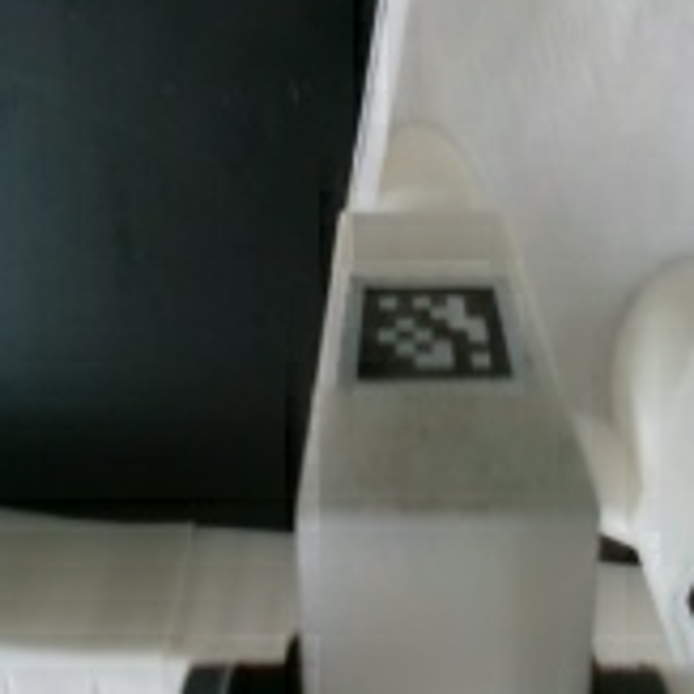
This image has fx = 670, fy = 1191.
Less than 90 millimetres from the camera: is that where the point at (585, 125) is? Yes or no?
no
From where this photo was taken, how far away is the point at (244, 129)?
about 152 millimetres
Is the point at (31, 2) less than 270 millimetres away from where the picture was taken? Yes or no?
yes
For this image, is the point at (210, 31) less than 70 millimetres away from the camera? Yes or no?
no
Work out how far the point at (155, 517) is from the camera's viewpoint.
about 175 millimetres
How far away does the point at (193, 317) sit from the point where this was shot?
about 163 millimetres
Give me the direct distance from the point at (585, 125) to the point at (31, 2).
about 120 millimetres
How far does the point at (210, 31) sit from the point at (244, 129)?
about 13 millimetres
